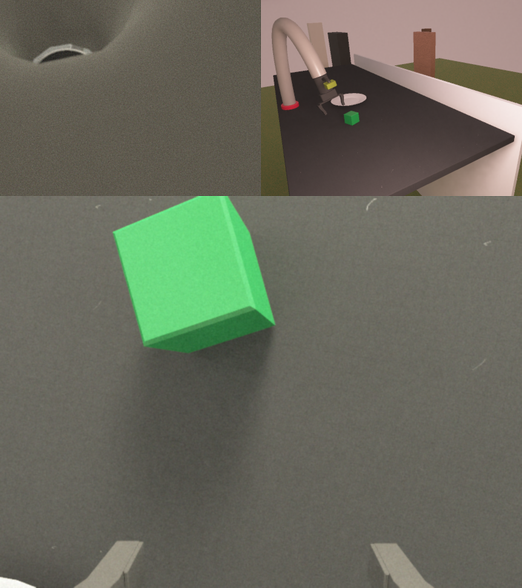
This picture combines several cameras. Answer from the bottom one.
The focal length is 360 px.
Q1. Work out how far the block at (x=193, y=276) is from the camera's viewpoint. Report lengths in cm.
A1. 13.2 cm

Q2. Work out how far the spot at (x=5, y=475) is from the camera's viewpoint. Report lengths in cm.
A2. 20.8 cm

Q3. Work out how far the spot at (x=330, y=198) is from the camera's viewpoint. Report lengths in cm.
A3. 16.5 cm

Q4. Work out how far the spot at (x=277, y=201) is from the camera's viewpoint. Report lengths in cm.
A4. 17.0 cm

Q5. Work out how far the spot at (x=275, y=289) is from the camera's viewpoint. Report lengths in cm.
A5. 17.2 cm

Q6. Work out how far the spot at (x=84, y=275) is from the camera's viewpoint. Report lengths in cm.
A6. 19.2 cm

